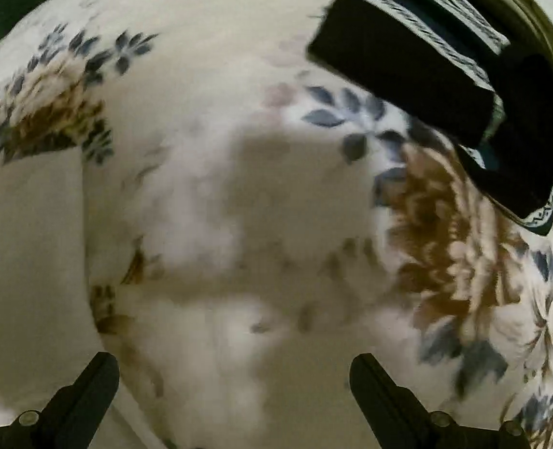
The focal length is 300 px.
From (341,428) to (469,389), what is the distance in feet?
0.291

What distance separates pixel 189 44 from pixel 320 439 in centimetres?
28.9

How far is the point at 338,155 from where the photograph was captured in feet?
0.595

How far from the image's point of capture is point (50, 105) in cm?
19.6

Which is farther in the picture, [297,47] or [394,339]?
[297,47]

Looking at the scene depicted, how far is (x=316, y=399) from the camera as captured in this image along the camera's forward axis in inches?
5.39

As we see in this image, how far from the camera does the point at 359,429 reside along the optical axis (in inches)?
5.15

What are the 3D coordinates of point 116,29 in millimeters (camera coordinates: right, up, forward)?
(-140, 196, 209)

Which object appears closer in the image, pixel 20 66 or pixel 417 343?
pixel 417 343

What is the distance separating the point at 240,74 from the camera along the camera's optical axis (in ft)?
0.640

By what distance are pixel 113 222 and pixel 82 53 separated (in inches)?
7.40

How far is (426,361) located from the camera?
0.458 feet

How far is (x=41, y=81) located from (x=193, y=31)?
16.1 centimetres

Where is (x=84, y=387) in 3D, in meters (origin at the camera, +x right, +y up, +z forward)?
(-0.058, -0.048, 0.066)

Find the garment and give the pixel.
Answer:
[9, 254]

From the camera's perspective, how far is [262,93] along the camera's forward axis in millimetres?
191

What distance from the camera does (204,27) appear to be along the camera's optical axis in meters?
0.207

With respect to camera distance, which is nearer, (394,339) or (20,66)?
(394,339)
